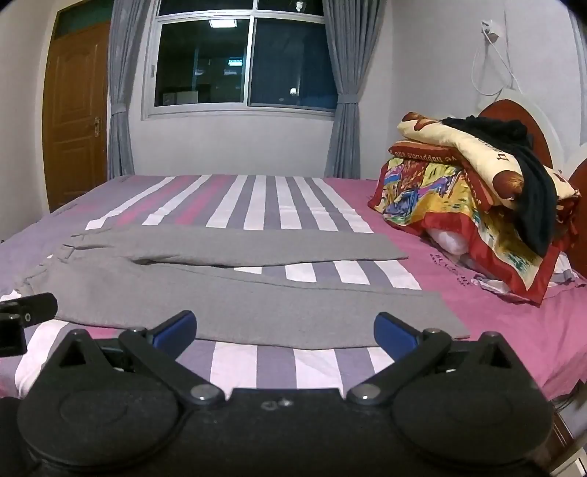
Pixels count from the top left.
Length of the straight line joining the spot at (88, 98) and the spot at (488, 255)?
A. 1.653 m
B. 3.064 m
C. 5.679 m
B. 3.064 m
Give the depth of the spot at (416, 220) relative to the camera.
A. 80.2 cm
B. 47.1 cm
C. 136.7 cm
A. 80.2 cm
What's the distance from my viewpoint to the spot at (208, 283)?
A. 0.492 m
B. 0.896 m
A. 0.492 m
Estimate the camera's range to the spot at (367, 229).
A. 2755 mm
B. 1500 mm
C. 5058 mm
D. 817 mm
D. 817 mm
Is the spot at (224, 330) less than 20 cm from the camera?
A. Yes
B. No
B. No
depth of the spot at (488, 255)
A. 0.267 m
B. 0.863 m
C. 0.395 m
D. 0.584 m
D. 0.584 m
